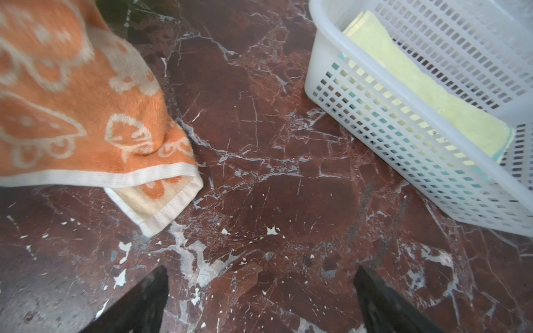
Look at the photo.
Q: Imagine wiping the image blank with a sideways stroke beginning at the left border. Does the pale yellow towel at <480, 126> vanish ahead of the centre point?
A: no
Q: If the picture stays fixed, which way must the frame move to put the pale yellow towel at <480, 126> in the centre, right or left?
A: right
